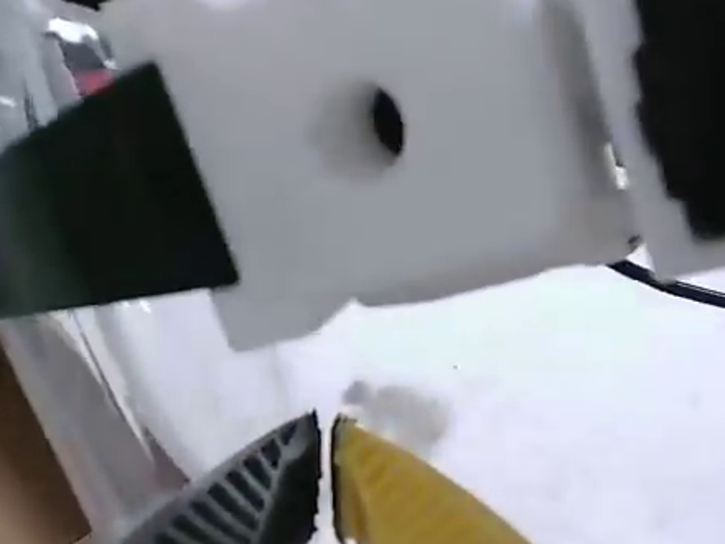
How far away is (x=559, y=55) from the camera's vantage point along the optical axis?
2.59 inches

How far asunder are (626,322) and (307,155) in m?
0.366

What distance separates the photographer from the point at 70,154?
0.085 m

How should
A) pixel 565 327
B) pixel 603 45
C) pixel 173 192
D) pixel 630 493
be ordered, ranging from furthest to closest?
1. pixel 565 327
2. pixel 630 493
3. pixel 173 192
4. pixel 603 45

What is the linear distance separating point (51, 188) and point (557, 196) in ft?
0.189

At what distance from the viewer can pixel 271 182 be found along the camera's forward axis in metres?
0.079

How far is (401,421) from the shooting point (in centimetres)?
32.4

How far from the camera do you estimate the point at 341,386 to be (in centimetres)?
33.9

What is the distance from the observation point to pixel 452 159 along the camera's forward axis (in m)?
0.071

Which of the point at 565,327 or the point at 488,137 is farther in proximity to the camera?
the point at 565,327

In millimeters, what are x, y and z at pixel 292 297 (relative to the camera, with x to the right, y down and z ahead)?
(-8, 3, 83)

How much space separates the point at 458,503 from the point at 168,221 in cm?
5.4

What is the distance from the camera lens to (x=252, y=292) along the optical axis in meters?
0.084

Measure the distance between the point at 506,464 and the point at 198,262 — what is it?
249 mm

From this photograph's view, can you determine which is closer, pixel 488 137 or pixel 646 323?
pixel 488 137

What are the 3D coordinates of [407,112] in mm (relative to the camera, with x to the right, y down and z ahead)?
(4, -15, 72)

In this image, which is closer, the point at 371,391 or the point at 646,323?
the point at 371,391

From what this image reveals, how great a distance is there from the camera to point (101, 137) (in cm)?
8.3

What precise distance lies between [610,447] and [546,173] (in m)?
0.281

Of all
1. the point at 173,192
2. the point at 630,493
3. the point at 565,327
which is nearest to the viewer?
the point at 173,192

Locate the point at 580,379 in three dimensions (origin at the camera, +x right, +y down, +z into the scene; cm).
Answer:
(10.6, 5.2, 35.9)

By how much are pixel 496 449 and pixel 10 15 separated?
0.252 m

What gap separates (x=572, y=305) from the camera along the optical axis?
41.7 cm
